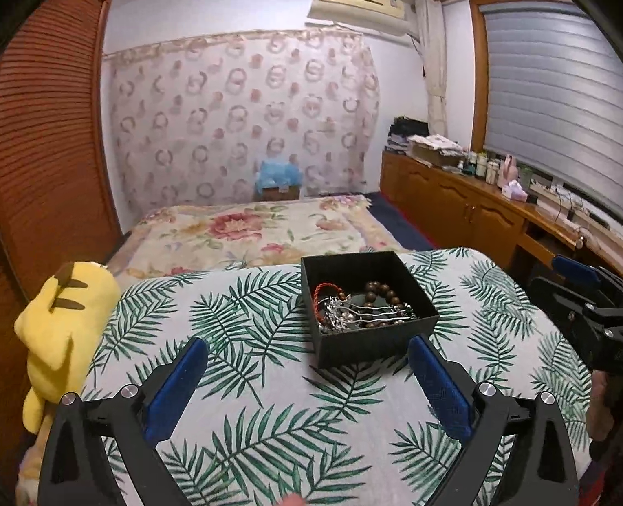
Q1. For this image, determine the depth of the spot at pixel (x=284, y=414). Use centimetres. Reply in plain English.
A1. The depth of the spot at pixel (x=284, y=414) is 19.2 centimetres.

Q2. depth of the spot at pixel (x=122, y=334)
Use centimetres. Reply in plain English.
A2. Along the camera's viewing axis, the spot at pixel (x=122, y=334) is 25.1 centimetres out.

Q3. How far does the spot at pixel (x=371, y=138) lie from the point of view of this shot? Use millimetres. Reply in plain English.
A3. The distance from the camera to the spot at pixel (x=371, y=138) is 2107 millimetres.

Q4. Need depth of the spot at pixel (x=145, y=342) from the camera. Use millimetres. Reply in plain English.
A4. In this image, the depth of the spot at pixel (x=145, y=342) is roughly 247 millimetres.

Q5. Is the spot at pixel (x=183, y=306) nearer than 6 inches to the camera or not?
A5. No.

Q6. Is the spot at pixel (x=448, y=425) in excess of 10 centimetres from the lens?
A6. No.

